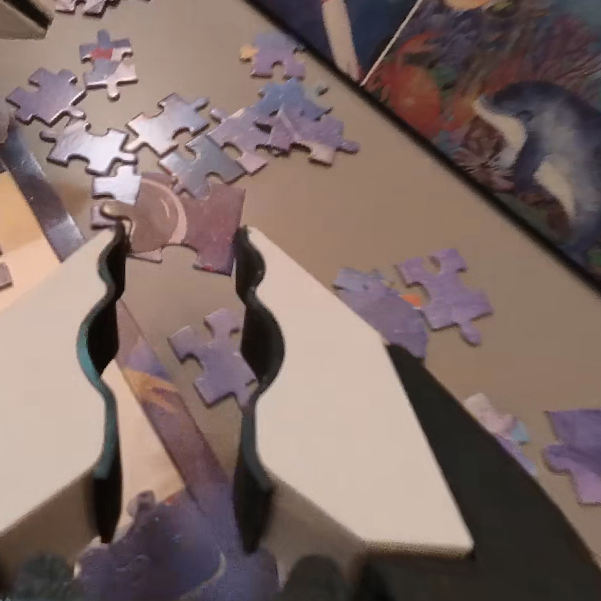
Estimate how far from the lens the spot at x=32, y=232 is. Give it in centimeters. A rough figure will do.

~21 centimeters

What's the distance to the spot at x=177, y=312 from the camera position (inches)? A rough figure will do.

~8 inches

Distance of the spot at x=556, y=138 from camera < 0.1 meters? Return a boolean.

false

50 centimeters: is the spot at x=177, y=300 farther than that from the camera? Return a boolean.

false

